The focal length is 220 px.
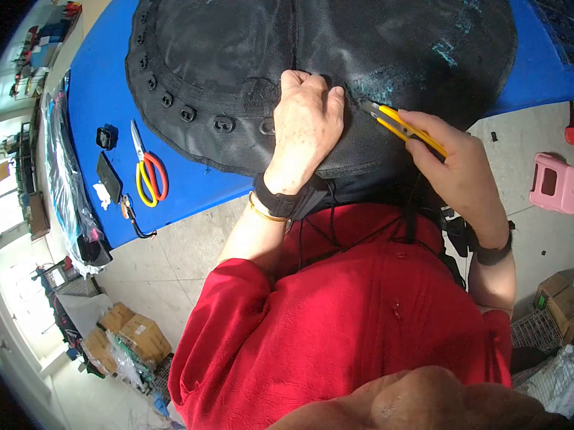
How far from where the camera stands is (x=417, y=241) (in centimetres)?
32.2

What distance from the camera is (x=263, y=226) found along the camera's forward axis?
0.971 feet

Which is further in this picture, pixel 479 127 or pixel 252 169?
pixel 479 127

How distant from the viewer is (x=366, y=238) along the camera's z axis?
1.117 feet

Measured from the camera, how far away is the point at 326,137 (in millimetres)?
229

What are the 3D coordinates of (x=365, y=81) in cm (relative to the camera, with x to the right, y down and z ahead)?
(10.5, -18.3, 24.8)

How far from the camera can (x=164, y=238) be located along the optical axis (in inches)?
59.87

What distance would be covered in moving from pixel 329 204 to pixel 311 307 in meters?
0.23

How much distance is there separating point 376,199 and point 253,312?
27.5 centimetres

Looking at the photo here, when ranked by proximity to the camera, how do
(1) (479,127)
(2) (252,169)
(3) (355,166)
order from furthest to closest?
1. (1) (479,127)
2. (2) (252,169)
3. (3) (355,166)

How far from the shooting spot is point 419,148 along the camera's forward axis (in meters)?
0.21

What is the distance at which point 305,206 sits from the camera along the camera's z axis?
311 mm

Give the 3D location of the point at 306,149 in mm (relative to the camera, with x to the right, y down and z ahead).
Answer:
(21, -71, 233)

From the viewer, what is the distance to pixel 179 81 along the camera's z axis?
32.8 centimetres

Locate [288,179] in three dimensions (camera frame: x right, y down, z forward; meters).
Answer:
(0.001, -0.040, 0.251)

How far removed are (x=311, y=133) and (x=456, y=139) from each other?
155mm

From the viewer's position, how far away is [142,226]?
0.48 metres

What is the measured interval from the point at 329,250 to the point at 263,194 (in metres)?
0.16

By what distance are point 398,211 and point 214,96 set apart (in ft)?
1.19

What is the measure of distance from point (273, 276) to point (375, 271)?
0.18 meters

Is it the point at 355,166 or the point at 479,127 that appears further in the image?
the point at 479,127

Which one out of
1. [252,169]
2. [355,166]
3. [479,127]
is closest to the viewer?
[355,166]
